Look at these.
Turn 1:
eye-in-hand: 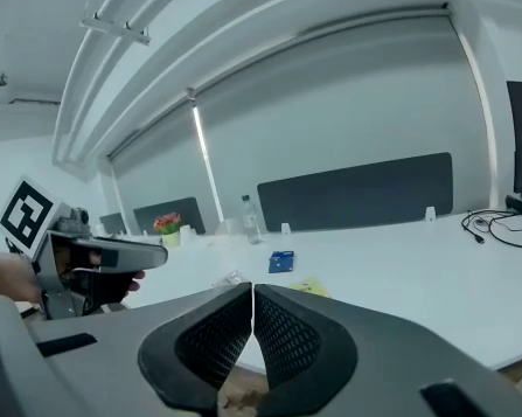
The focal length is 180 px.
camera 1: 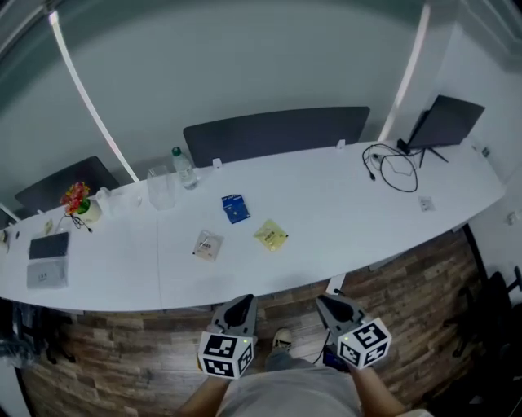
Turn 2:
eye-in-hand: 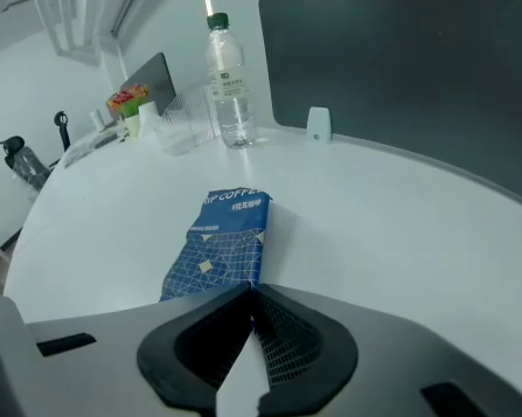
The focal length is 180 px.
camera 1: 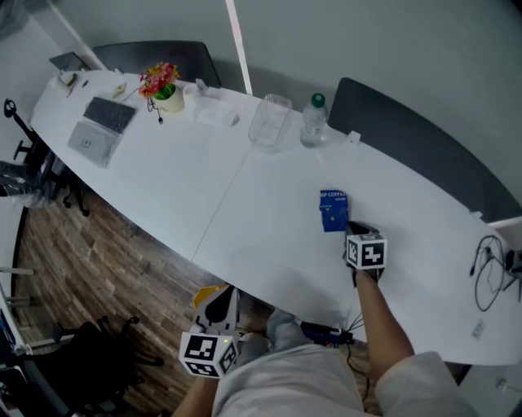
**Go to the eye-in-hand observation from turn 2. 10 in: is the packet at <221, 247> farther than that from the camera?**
No.

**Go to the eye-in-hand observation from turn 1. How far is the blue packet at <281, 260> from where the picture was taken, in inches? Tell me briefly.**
Estimated at 22.9 in.

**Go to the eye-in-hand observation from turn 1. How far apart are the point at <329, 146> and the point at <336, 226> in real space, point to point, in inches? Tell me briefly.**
17.3 in

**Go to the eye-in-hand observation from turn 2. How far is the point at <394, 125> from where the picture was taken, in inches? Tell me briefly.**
Estimated at 7.6 in.

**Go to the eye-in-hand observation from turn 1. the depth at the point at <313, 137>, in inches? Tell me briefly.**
I'd say 35.3 in.

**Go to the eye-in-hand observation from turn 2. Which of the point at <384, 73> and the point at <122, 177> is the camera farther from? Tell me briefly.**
The point at <122, 177>, I'd say.

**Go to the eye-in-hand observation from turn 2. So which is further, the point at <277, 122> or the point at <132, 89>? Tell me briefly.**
That would be the point at <132, 89>.

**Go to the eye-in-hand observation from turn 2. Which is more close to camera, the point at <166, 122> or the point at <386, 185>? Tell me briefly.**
the point at <386, 185>

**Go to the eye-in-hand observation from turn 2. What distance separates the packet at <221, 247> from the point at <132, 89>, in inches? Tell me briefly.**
Approximately 28.0 in.

